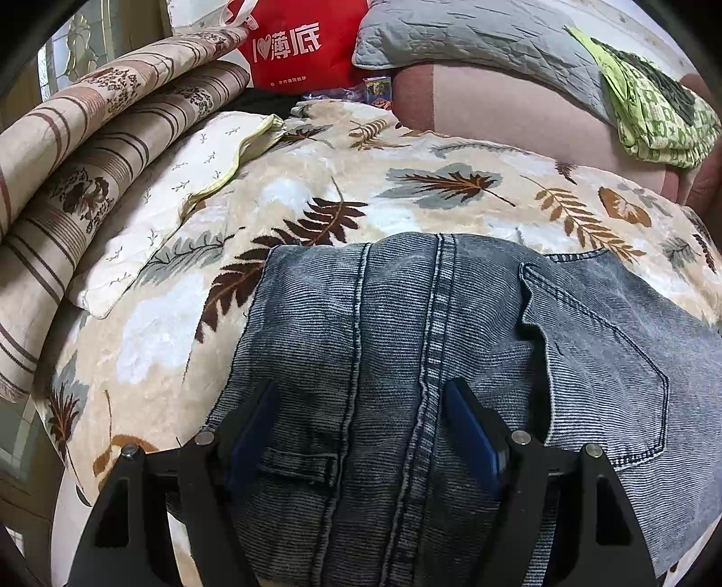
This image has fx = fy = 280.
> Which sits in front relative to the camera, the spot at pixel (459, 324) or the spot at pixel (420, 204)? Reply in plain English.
The spot at pixel (459, 324) is in front.
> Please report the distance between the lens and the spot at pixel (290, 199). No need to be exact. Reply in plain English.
0.21m, roughly.
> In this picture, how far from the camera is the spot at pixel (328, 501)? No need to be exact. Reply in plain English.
About 0.08m.
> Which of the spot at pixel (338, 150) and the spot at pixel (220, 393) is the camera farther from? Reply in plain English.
The spot at pixel (338, 150) is farther.
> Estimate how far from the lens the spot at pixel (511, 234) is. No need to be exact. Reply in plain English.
I'd estimate 0.20m.
